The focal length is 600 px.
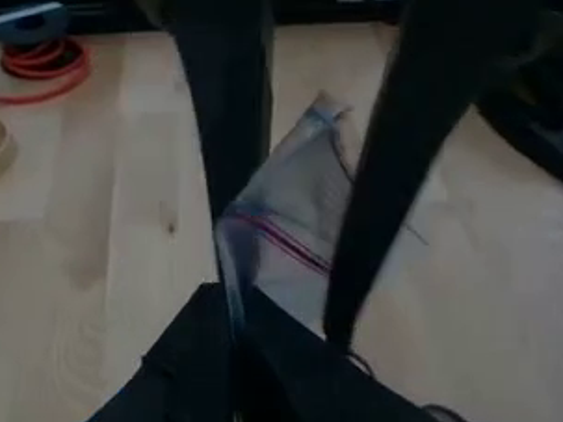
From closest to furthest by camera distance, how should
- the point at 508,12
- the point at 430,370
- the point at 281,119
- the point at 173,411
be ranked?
the point at 173,411 → the point at 508,12 → the point at 430,370 → the point at 281,119

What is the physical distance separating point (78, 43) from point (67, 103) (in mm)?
76

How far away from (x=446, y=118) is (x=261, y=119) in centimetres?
3.1

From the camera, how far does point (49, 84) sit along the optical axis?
18.20 inches

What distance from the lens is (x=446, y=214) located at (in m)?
0.40

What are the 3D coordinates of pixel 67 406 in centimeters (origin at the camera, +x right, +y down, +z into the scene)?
(-10.4, 9.6, 28.0)

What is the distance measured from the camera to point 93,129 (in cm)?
42.9

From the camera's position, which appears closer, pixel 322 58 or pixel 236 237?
pixel 236 237

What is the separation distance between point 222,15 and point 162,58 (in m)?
0.42

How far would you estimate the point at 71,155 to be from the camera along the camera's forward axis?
407 millimetres

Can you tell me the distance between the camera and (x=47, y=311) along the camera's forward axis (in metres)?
0.32

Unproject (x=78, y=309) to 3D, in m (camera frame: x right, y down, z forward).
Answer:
(-0.112, 0.055, 0.320)

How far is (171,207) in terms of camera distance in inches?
15.00

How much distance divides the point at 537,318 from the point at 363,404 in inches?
12.28

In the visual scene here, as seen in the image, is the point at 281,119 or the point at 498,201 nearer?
the point at 498,201

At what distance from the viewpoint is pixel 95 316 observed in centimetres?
31.7

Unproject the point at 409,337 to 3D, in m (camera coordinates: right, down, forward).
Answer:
(0.065, 0.066, 0.331)

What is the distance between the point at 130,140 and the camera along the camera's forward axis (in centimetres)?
42.4

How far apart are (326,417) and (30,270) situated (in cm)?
31.1

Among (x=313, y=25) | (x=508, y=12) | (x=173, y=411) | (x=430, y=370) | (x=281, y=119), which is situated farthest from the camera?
(x=313, y=25)

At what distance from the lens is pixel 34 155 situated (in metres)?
0.40

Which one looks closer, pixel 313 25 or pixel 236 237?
pixel 236 237

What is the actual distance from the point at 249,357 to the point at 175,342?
0.01 metres
